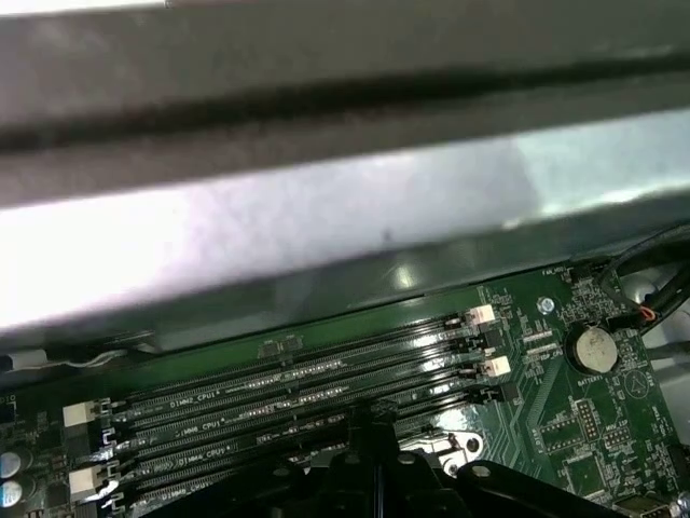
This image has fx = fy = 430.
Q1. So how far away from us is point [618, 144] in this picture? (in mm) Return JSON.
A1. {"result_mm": 31}

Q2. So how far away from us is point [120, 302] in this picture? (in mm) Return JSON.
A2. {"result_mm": 24}

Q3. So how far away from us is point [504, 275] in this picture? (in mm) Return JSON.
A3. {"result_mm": 192}

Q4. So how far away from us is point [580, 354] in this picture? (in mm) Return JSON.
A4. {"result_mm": 185}

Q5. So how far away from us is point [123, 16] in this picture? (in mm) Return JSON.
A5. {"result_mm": 25}

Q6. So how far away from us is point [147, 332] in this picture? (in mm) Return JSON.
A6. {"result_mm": 138}

